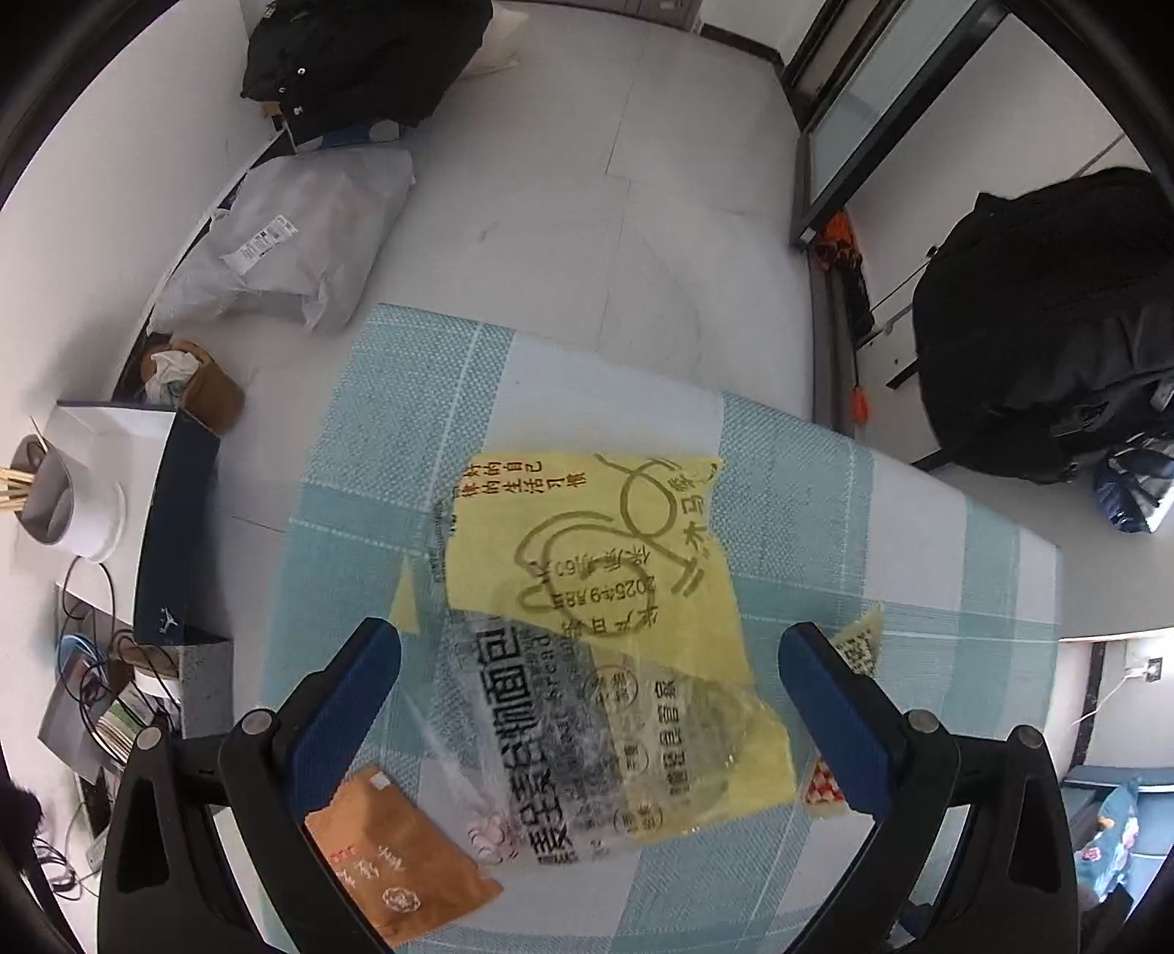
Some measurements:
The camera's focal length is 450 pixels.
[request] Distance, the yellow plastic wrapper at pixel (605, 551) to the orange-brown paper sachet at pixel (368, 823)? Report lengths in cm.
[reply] Close to 11.3 cm.
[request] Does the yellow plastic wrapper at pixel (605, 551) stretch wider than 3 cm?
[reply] yes
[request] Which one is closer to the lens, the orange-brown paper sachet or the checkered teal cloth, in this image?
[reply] The orange-brown paper sachet, I think.
